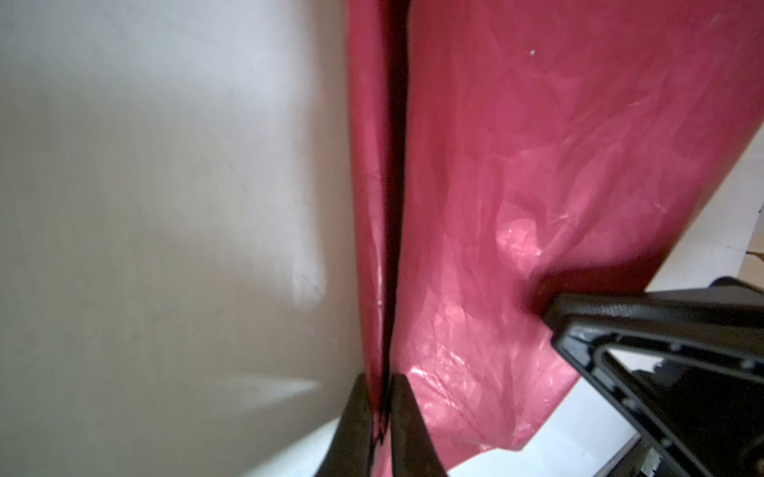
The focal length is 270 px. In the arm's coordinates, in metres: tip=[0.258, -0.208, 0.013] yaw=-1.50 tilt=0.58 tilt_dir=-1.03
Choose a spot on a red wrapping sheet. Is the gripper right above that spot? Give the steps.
Red wrapping sheet: at (582, 118)
Where the gripper would land: (372, 383)
Gap right in the picture ≈ 0.059 m
Gap up in the picture ≈ 0.087 m
Picture right, in the arm's axes = (cos(yaw), sin(yaw)) = (cos(-1.50), sin(-1.50)) = (0.071, -0.997)
Picture up, in the arm's axes = (-sin(yaw), cos(yaw)) = (0.997, 0.071)
Move = gap right · picture right + gap up · picture up = 0.059 · (0.071, -0.997) + 0.087 · (0.997, 0.071) = (0.091, -0.053) m
Goal = tip + move = (0.258, -0.208) + (0.091, -0.053) = (0.349, -0.261) m
Distance to move = √(0.091² + (-0.053)²) = 0.105 m
Lined up (within 0.02 m)? 0.105 ≥ 0.02, so no
